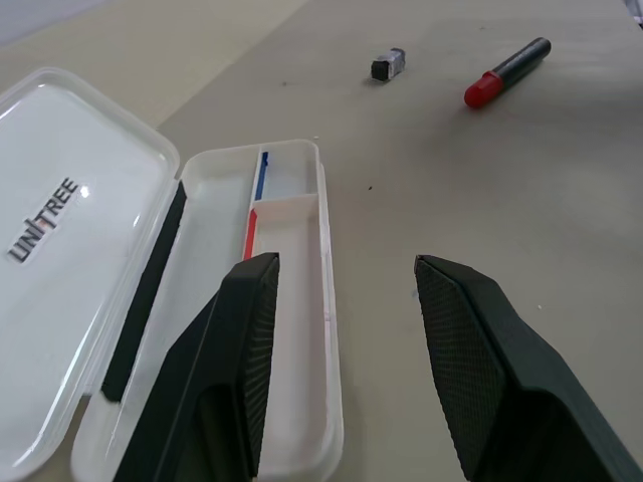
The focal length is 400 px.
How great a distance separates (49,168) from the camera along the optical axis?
180 millimetres

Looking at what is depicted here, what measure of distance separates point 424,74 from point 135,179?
0.28 meters

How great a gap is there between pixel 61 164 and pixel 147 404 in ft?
0.56

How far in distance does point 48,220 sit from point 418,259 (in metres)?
0.16

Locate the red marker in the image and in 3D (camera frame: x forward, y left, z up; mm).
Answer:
(508, 72), at (316, -152, 137)

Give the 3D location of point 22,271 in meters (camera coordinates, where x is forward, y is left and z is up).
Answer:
(0.151, 0.114, -0.011)

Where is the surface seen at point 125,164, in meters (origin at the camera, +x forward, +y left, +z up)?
(0.217, 0.107, 0.043)

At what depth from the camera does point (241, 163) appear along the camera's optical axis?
27.3 cm

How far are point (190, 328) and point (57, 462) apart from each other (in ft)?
0.43

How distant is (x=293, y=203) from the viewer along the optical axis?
222mm

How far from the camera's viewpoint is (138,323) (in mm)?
185

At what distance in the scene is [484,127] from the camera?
0.932 ft

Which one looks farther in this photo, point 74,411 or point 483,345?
point 74,411

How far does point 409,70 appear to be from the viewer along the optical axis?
1.228ft

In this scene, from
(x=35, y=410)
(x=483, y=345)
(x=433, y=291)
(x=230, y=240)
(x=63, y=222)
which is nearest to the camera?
(x=483, y=345)

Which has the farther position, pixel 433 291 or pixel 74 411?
pixel 74 411

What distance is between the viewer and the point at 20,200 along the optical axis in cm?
16.2

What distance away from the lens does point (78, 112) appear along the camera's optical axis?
0.688 ft
